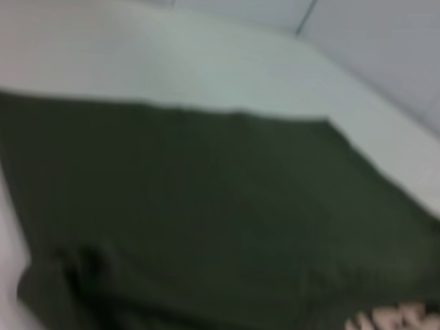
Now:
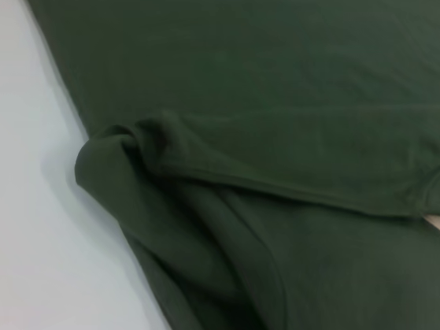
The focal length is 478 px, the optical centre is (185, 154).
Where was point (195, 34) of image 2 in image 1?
[132, 167]
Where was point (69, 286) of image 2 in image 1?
out of view
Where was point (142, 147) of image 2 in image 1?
[80, 271]
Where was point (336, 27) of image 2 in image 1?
[248, 168]
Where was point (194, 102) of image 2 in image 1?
[127, 229]
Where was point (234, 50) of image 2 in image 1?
[163, 183]
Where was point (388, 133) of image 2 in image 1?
[285, 266]
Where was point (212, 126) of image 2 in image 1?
[141, 253]
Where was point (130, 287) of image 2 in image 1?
out of view
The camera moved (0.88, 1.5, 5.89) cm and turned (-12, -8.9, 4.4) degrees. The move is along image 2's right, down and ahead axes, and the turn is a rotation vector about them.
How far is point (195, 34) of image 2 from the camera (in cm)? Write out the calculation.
Same point in image 1: (132, 167)
Lens distortion: small
With the camera's turn undone = (132, 167) rotated by (12, 8.9, -4.4) degrees = (204, 67)
Shift in y = 67 − 34 = 33 px
Pixels from centre = 67 − 154 = -87 px
Depth = (focal length × move down − pixels from centre × move ahead) ÷ shift = (478 × 1.5 − (-87) × 5.89) ÷ 33 = (717 − (-512.43)) ÷ 33 = 1229.43 ÷ 33 = 37.3 cm
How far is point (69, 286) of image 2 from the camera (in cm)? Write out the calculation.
Same point in image 1: out of view, so can't triangulate
Estimated depth ≈ 21.3 cm
